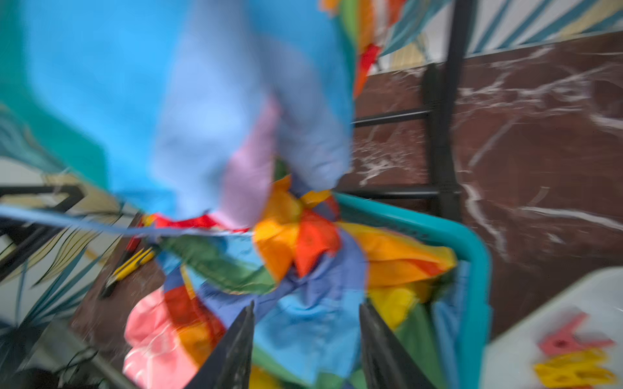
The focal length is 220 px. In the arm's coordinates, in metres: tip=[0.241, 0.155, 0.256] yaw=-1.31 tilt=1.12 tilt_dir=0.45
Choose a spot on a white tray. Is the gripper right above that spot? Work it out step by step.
White tray: pixel (556, 303)
Spot straight below the gripper: (349, 334)
Error right in the image ≈ 0.172 m
Error up in the image ≈ 0.027 m
Image right, in the arm's axes = (cos(yaw), sin(yaw)) = (cos(-1.31), sin(-1.31)) = (0.258, -0.966)
Image up, in the arm's axes = (-sin(yaw), cos(yaw)) = (0.966, 0.258)
Move = error right × image right + error up × image up = 0.172 × (0.258, -0.966) + 0.027 × (0.966, 0.258) = (0.070, -0.159) m
Target = tip + move = (0.241, 0.155) + (0.070, -0.159) = (0.311, -0.004) m
Length of the move = √(0.070² + (-0.159)²) = 0.174 m
Lined up (within 0.02 m)? 0.174 ≥ 0.02, so no
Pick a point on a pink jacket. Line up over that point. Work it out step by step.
Pink jacket: pixel (148, 323)
Spot straight below the gripper: (349, 334)
Error right in the image ≈ -0.228 m
Error up in the image ≈ 0.015 m
Image right, in the arm's axes = (cos(yaw), sin(yaw)) = (cos(-1.31), sin(-1.31)) = (0.258, -0.966)
Image up, in the arm's axes = (-sin(yaw), cos(yaw)) = (0.966, 0.258)
Move = error right × image right + error up × image up = -0.228 × (0.258, -0.966) + 0.015 × (0.966, 0.258) = (-0.044, 0.224) m
Target = tip + move = (0.241, 0.155) + (-0.044, 0.224) = (0.197, 0.379) m
Length of the move = √((-0.044)² + 0.224²) = 0.228 m
Lined up before the move (within 0.02 m)? 0.228 ≥ 0.02, so no
